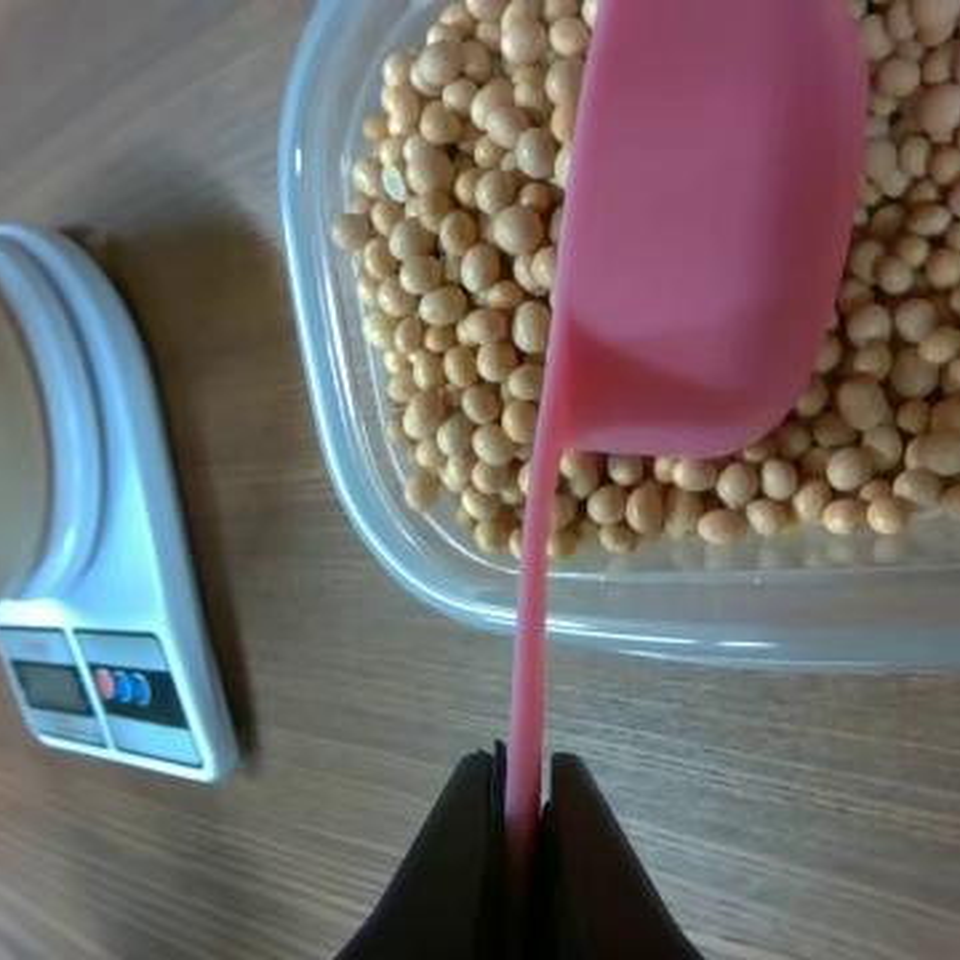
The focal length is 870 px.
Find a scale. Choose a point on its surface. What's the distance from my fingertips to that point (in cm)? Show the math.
Where the fingertips would meet: pixel (522, 796), depth: about 9.5 cm
Scale: pixel (97, 630), depth: about 33.6 cm
Ahead = object depth - fingertip depth = 33.6 - 9.5 = 24.1 cm
Right of the fingertips: about -16.6 cm
Down from the fingertips: about 2.4 cm
Straight-line distance = sqrt(ahead^2 + right^2 + down^2) = sqrt(24.1^2 + (-16.6)^2 + 2.4^2) = 29.4 cm
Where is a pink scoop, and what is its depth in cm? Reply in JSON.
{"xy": [721, 137], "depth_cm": 10.0}
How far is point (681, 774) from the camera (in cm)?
21.3
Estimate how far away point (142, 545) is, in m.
0.30
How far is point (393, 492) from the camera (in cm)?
15.7
